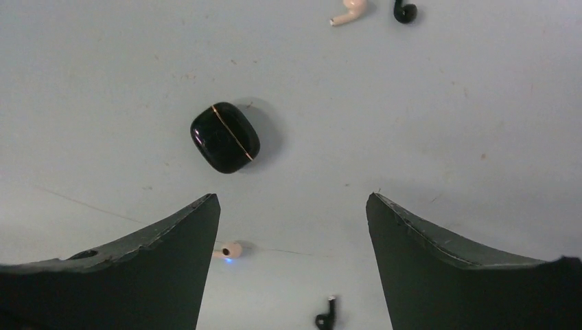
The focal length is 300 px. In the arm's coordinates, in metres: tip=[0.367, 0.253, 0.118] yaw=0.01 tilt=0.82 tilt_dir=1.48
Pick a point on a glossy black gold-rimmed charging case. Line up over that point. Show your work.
Glossy black gold-rimmed charging case: at (223, 133)
Going straight down, the gripper lands at: (280, 177)
Offset right in the picture ≈ -0.045 m
Offset up in the picture ≈ 0.037 m
Picture right, in the arm's axes = (cos(yaw), sin(yaw)) = (cos(0.01), sin(0.01)) = (1.000, 0.010)
Picture up, in the arm's axes = (-sin(yaw), cos(yaw)) = (-0.010, 1.000)
Move = offset right × picture right + offset up × picture up = -0.045 × (1.000, 0.010) + 0.037 × (-0.010, 1.000) = (-0.045, 0.037) m
Target = tip + move = (0.367, 0.253) + (-0.045, 0.037) = (0.322, 0.290) m
Length of the move = √((-0.045)² + 0.037²) = 0.058 m
Lined up to begin with (within 0.02 m)? 0.058 ≥ 0.02, so no
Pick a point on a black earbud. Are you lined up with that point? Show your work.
Black earbud: at (403, 15)
Going straight down, the gripper lands at: (280, 177)
Offset right in the picture ≈ 0.100 m
Offset up in the picture ≈ 0.134 m
Picture right, in the arm's axes = (cos(yaw), sin(yaw)) = (cos(0.01), sin(0.01)) = (1.000, 0.010)
Picture up, in the arm's axes = (-sin(yaw), cos(yaw)) = (-0.010, 1.000)
Move = offset right × picture right + offset up × picture up = 0.100 × (1.000, 0.010) + 0.134 × (-0.010, 1.000) = (0.099, 0.135) m
Target = tip + move = (0.367, 0.253) + (0.099, 0.135) = (0.466, 0.388) m
Length of the move = √(0.099² + 0.135²) = 0.167 m
Lined up (within 0.02 m)? 0.167 ≥ 0.02, so no
